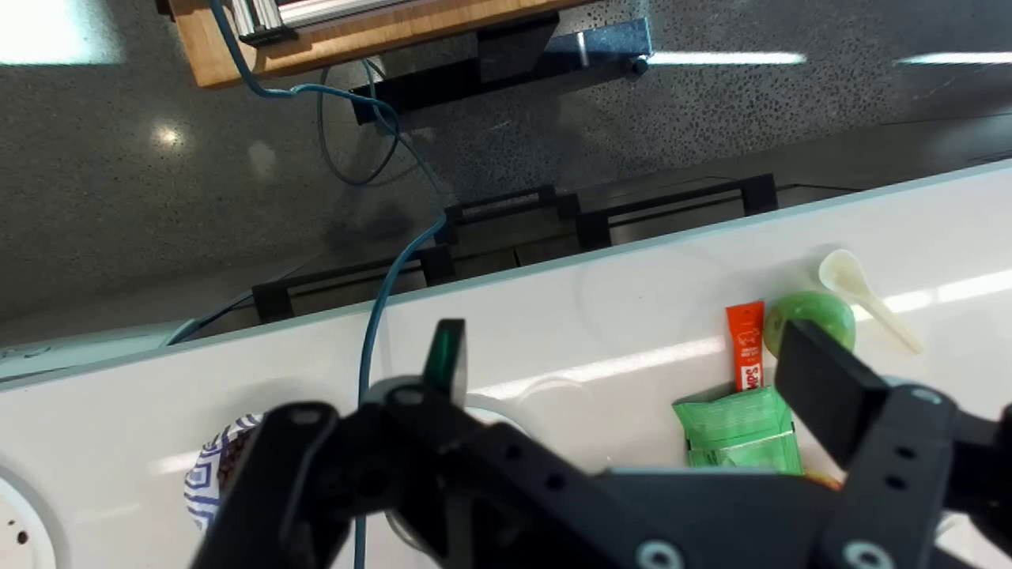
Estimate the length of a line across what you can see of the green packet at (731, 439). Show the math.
Actual size ≈ 9.4 cm
Edges: (688, 448), (793, 428)
Size in the image = √((793 − 688)² + (448 − 428)²) = 107 px
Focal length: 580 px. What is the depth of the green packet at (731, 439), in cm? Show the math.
Depth = focal length × actual size / size in the image = 580 × 9.4 / 107 = 51.0 cm
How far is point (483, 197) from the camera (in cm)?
132.9
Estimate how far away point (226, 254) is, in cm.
132.4
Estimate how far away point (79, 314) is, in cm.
133.4
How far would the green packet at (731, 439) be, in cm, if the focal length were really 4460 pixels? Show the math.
Depth = focal length × actual size / size in the image = 4460 × 9.4 / 107 = 391.8 cm
